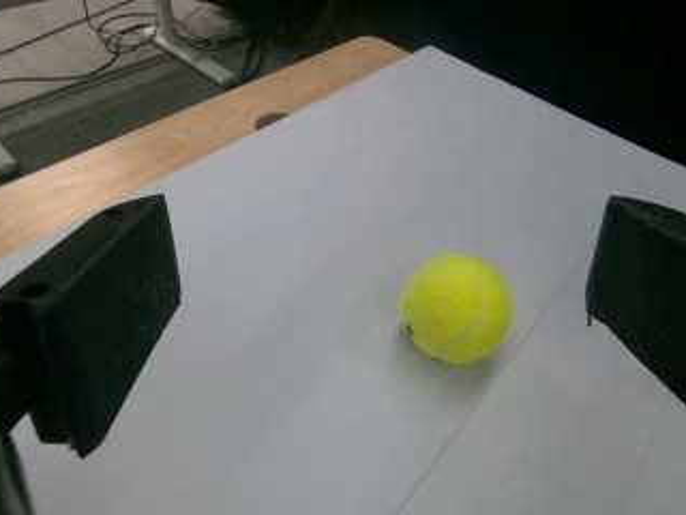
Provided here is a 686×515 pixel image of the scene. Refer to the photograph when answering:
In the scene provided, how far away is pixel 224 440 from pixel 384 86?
0.417m

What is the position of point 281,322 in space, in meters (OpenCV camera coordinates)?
(-0.040, 0.043, 0.309)

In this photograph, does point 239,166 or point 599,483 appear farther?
point 239,166

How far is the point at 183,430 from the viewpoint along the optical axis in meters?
0.256

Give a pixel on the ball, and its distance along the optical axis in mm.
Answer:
(457, 307), 258 mm

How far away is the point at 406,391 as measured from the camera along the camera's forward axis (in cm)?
28.4

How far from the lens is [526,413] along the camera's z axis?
0.929 ft

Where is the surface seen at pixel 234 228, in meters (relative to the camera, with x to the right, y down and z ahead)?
(-0.083, -0.022, 0.359)

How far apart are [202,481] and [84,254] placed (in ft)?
0.679

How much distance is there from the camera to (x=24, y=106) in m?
1.600

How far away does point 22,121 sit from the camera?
154.7cm

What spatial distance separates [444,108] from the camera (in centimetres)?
51.1

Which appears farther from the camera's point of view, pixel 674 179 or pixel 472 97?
pixel 472 97

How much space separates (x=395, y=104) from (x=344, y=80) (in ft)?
0.324

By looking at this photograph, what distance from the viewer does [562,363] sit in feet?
1.013

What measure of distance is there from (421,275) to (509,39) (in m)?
1.085

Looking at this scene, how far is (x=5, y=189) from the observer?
0.398 metres

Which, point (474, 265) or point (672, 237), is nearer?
point (672, 237)
